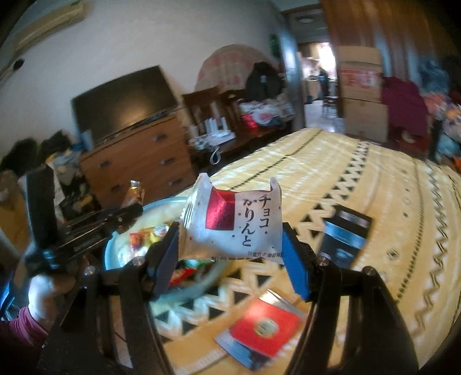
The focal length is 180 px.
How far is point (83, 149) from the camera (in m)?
0.983
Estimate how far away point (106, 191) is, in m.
1.036
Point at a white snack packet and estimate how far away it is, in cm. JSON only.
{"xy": [236, 222], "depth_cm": 11.2}
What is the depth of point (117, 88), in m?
1.111
